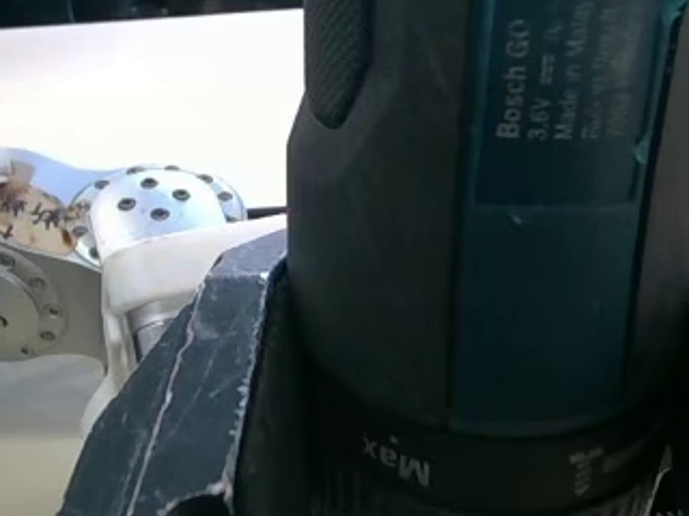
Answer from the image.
Along the camera's viewing axis, the surface at column 625, row 259 is 0.064 metres out.
The surface at column 332, row 403 and the surface at column 18, row 248 sit about 0.209 metres from each other.
Of the surface at column 7, row 123 and the surface at column 522, row 299, the one with the larger depth is the surface at column 7, row 123.
Of the surface at column 332, row 403 and the surface at column 18, row 248, the shallower in depth is the surface at column 332, row 403.
Straight-line distance, the surface at column 147, row 452 to the surface at column 668, row 201: 0.042 metres.
From where the picture was taken, the surface at column 147, row 452 is about 0.062 metres away.
